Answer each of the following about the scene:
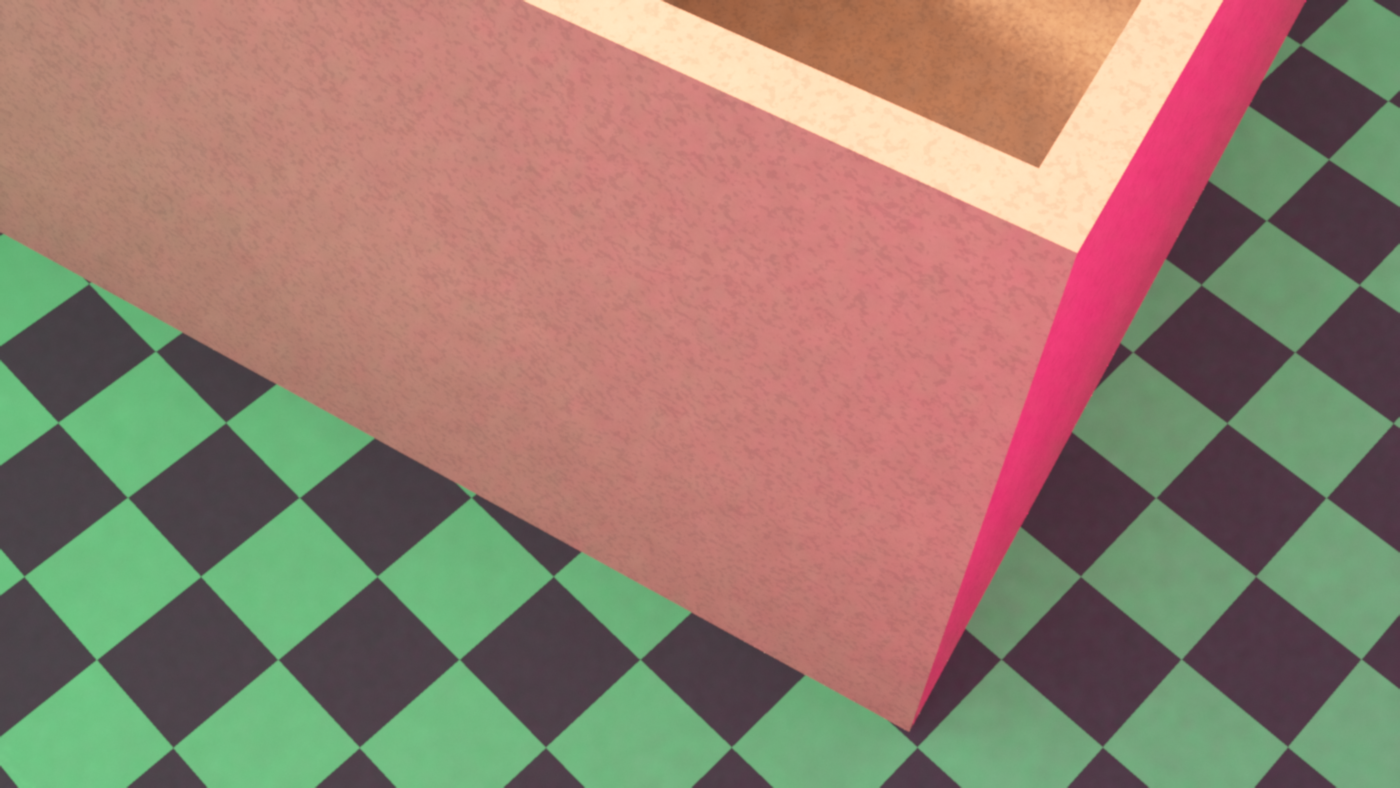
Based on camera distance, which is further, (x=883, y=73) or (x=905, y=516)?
(x=883, y=73)

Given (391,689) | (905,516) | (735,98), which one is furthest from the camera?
(391,689)

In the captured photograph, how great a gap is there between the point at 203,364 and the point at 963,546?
0.653 feet

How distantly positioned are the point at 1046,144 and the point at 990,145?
0.55 inches

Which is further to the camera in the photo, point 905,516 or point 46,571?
point 46,571

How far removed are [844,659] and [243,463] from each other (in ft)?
0.47

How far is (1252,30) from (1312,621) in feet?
0.43

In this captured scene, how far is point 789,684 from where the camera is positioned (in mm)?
344

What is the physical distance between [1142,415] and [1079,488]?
0.03 metres

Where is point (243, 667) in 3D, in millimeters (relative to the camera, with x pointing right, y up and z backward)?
(-95, -57, -345)

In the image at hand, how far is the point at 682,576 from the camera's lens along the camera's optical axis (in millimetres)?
339

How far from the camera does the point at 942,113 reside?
1.370 feet

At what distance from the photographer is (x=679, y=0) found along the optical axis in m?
0.44

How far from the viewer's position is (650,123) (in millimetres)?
218

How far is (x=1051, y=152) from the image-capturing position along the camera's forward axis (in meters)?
0.20

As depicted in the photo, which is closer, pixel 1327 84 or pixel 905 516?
pixel 905 516

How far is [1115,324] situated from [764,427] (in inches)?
3.94

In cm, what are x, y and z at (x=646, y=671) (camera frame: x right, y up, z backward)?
(-1.1, -5.8, -34.5)

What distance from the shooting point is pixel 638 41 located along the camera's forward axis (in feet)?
0.68

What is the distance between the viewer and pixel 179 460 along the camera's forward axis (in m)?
0.37

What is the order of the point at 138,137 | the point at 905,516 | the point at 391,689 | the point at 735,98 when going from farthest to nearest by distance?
the point at 391,689
the point at 138,137
the point at 905,516
the point at 735,98

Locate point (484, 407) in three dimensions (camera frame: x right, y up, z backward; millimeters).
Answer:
(-42, -3, -325)

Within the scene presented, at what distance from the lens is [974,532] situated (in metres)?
0.26
